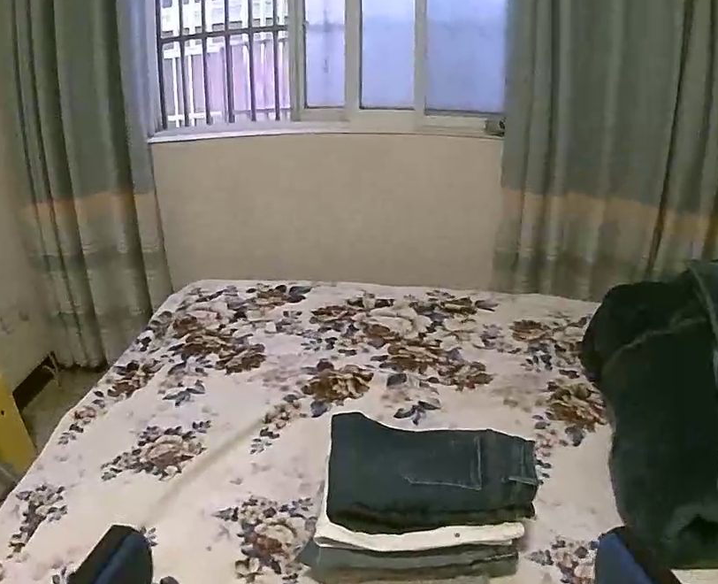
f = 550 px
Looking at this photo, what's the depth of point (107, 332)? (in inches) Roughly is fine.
81 inches
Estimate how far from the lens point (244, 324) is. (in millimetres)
1527 millimetres
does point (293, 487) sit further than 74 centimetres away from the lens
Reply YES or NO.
YES
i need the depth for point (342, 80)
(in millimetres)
2113 millimetres
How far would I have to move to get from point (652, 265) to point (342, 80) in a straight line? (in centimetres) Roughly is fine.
141 centimetres
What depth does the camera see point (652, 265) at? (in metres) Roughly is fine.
1.74 metres
